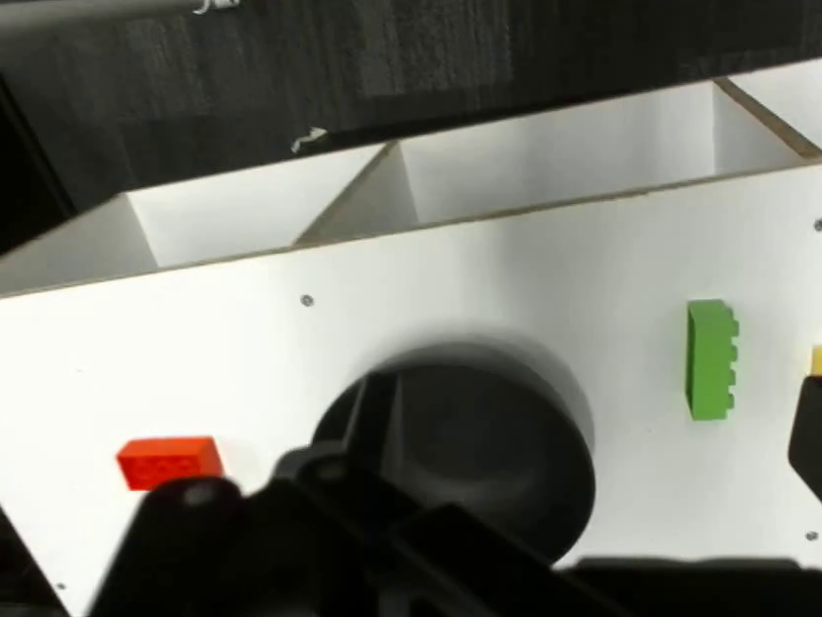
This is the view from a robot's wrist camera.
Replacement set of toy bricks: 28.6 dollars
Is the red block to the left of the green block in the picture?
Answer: Yes, the red block is to the left of the green one.
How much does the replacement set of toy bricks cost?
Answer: The replacement set of toy bricks costs 28.6 dollars.
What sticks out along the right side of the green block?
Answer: A row of small studs
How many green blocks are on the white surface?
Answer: Just one
How long does the green block located at (705, 362) measure from end to end?
Answer: About 2.8 in.
Find the depth of the white worktop located at (241, 367).
Answer: About 19.2 in.
